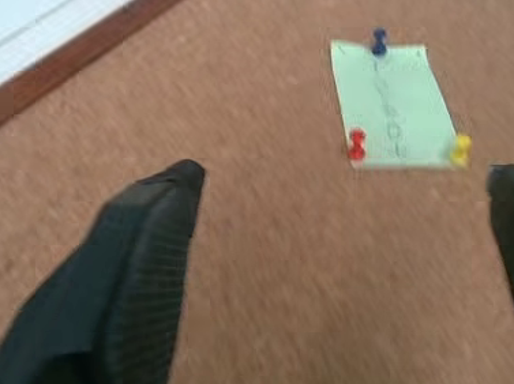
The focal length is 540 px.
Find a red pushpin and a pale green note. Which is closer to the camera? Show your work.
Red pushpin: at (356, 150), depth ≈ 22.7 cm
Pale green note: at (389, 94), depth ≈ 25.6 cm
Comparison: 22.7 < 25.6
Closer: red pushpin
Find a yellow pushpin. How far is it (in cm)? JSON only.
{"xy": [458, 155], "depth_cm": 23.0}
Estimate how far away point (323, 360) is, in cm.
17.3
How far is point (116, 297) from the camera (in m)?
0.063
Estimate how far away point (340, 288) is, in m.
0.190
